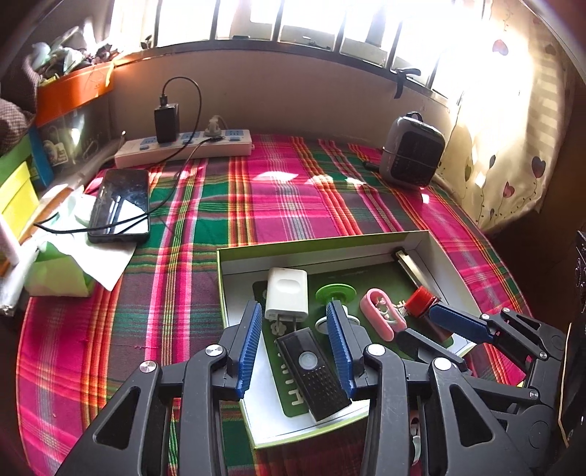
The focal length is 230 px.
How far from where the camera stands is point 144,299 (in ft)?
0.552

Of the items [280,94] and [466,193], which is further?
[466,193]

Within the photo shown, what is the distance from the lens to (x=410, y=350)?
123mm

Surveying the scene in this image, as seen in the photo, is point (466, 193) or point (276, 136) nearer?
point (276, 136)

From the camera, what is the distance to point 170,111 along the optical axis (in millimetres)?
286

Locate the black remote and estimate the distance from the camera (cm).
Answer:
[313,373], 13.2 cm

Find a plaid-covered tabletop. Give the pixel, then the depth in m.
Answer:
(278,205), 0.284 m

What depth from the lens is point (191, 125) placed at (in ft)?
1.412

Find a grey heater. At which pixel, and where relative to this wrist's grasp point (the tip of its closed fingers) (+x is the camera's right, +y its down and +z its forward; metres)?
[412, 155], offset (0.218, -0.204, 0.212)

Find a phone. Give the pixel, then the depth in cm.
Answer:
(121, 205), 21.1 cm

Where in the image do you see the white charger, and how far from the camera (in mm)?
(287, 294), 174 mm

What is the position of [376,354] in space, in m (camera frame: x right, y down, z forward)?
(0.031, 0.039, 0.073)

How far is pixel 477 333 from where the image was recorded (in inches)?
4.55

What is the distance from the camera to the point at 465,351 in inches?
5.79

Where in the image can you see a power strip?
[183,148]

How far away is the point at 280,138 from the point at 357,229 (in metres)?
0.291

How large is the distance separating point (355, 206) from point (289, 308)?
204 mm

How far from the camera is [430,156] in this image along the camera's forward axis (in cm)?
33.6

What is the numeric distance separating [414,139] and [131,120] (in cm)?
62.0

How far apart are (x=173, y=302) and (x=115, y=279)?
6.0cm

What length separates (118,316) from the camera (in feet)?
0.491

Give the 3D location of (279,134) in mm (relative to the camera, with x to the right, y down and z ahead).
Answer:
(-31, -273, 488)

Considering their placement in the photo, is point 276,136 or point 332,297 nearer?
point 332,297
